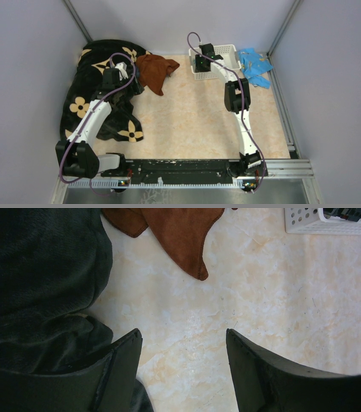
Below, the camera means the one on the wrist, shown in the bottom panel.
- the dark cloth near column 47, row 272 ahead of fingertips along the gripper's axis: 1.3 inches
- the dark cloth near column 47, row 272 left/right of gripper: left
